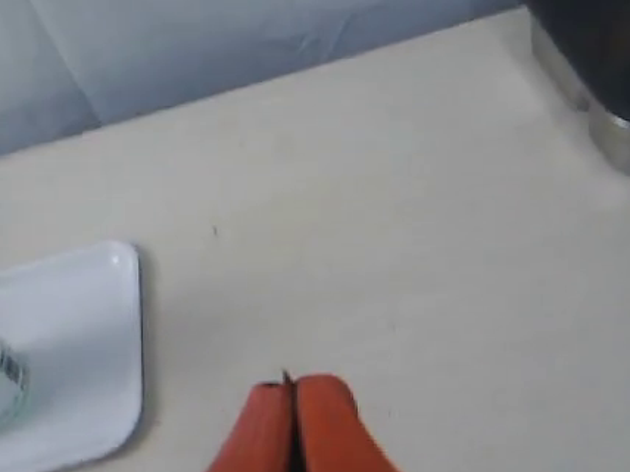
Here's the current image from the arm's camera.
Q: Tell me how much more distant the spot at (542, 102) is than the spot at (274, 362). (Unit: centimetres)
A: 12.9 centimetres
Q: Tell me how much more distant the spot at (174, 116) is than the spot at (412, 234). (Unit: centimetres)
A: 16.3 centimetres
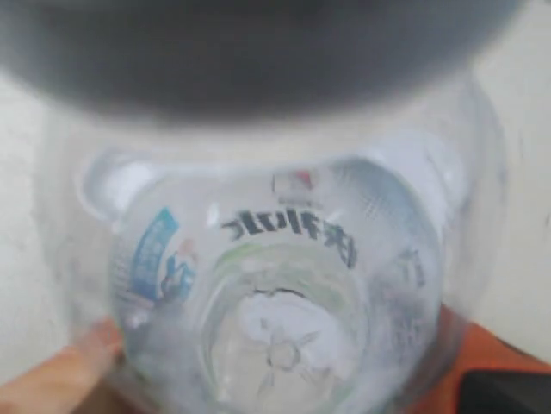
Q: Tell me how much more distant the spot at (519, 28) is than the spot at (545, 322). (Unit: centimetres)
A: 8.0 centimetres
